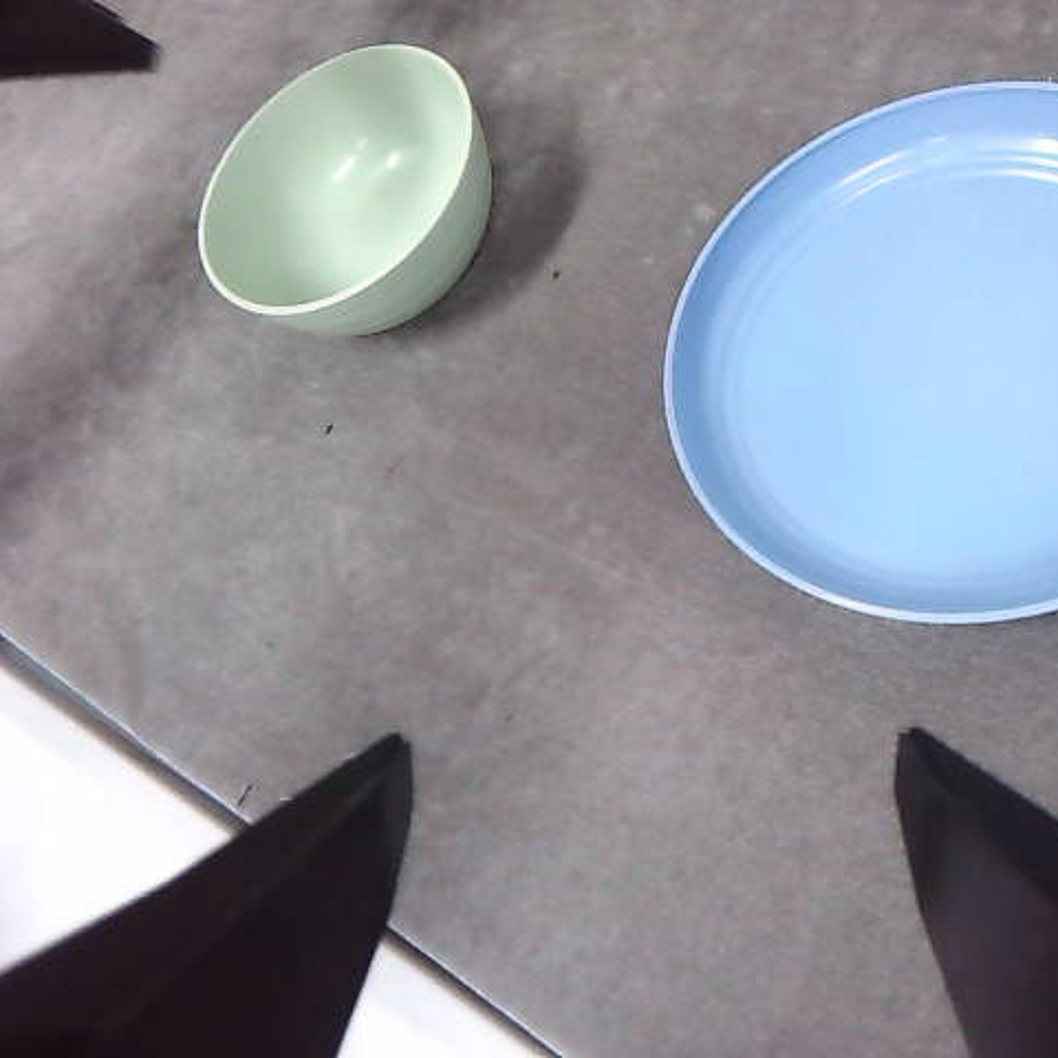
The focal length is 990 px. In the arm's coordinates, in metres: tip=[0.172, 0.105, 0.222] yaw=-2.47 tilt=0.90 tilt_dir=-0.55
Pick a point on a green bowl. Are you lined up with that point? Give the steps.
Green bowl: at (347, 208)
Going straight down, the gripper lands at: (916, 914)
Error right in the picture: about -0.235 m
Error up in the picture: about 0.325 m
Picture right, in the arm's axes = (cos(yaw), sin(yaw)) = (cos(-2.47), sin(-2.47)) = (-0.783, -0.622)
Picture up, in the arm's axes = (-sin(yaw), cos(yaw)) = (0.622, -0.783)
Move = error right * picture right + error up * picture up = -0.235 * (-0.783, -0.622) + 0.325 * (0.622, -0.783) = (0.386, -0.108) m
New position = tip + move = (0.172, 0.105) + (0.386, -0.108) = (0.558, -0.003) m
Length of the move = sqrt(0.386^2 + (-0.108)^2) = 0.401 m
Lined up (within 0.02 m)? 0.401 >= 0.02, so no
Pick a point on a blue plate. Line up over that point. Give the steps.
Blue plate: at (988, 342)
Going straight down, the gripper lands at: (916, 914)
Error right in the picture: about 0.045 m
Error up in the picture: about 0.184 m
Picture right, in the arm's axes = (cos(yaw), sin(yaw)) = (cos(-2.47), sin(-2.47)) = (-0.783, -0.622)
Picture up, in the arm's axes = (-sin(yaw), cos(yaw)) = (0.622, -0.783)
Move = error right * picture right + error up * picture up = 0.045 * (-0.783, -0.622) + 0.184 * (0.622, -0.783) = (0.079, -0.172) m
New position = tip + move = (0.172, 0.105) + (0.079, -0.172) = (0.251, -0.067) m
Length of the move = sqrt(0.079^2 + (-0.172)^2) = 0.189 m
Lined up before the move (within 0.02 m)? 0.189 >= 0.02, so no
